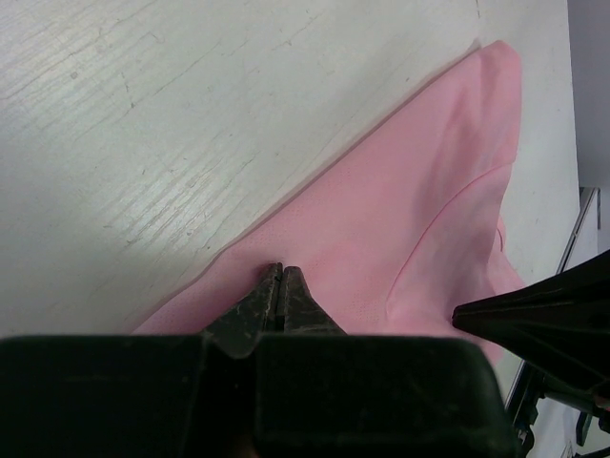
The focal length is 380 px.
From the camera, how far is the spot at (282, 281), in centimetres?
The spot at (282, 281) sits about 12.6 centimetres away.
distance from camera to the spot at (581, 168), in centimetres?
It's 54.3 centimetres away.
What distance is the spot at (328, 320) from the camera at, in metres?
Roughly 0.091 metres.
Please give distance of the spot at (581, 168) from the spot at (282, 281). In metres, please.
Looks like 0.604 metres.
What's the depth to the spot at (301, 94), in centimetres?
Depth: 14.7 centimetres.
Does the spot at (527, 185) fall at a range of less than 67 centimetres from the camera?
Yes
